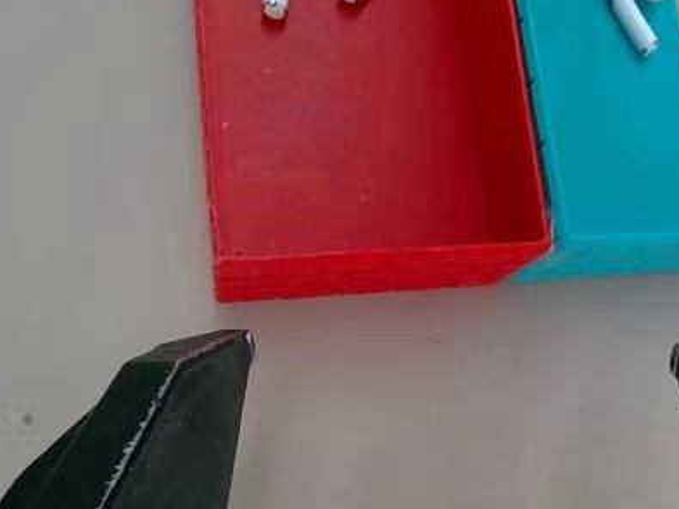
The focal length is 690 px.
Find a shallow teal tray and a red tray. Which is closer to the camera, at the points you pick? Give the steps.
Shallow teal tray: pixel (617, 113), depth ≈ 19.9 cm
Red tray: pixel (370, 152), depth ≈ 17.8 cm
Compare the depths: 17.8 < 19.9
Answer: red tray
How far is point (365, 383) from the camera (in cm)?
16.5
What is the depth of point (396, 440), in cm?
16.3
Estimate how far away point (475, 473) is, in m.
0.16
